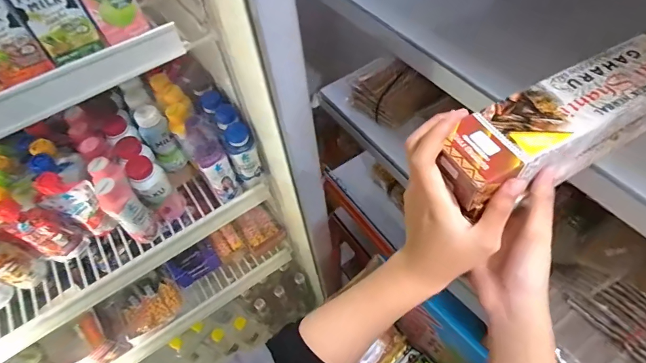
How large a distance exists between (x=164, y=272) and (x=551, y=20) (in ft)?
3.270

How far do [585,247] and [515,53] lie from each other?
44.4 cm

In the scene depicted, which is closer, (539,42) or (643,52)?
(643,52)

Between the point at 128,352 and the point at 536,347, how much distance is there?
32.70 inches

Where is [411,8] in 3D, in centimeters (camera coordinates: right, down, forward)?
(16.5, -32.2, 69.5)

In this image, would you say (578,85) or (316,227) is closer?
(578,85)

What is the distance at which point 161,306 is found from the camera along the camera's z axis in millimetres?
865

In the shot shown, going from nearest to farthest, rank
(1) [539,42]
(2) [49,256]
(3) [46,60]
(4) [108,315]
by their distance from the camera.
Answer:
(3) [46,60] → (2) [49,256] → (1) [539,42] → (4) [108,315]

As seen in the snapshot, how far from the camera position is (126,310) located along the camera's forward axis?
2.875ft

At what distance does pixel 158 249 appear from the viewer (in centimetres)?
64.3

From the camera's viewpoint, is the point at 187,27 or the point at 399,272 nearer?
the point at 399,272

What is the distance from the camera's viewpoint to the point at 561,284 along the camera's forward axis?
49.2 centimetres

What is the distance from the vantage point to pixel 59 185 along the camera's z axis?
582mm

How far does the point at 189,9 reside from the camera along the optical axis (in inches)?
22.08

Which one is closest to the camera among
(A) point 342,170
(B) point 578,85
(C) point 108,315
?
(B) point 578,85

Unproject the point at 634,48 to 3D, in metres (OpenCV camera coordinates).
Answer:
(0.259, -0.110, 0.310)

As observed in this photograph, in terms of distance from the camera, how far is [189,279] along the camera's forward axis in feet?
2.942

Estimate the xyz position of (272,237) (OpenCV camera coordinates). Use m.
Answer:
(-0.123, 0.137, 0.912)

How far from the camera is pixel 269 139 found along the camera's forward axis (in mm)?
658

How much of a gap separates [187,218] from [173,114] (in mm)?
195

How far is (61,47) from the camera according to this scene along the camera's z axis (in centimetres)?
41.2

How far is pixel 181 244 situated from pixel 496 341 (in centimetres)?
52.9

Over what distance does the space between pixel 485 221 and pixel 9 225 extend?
660mm
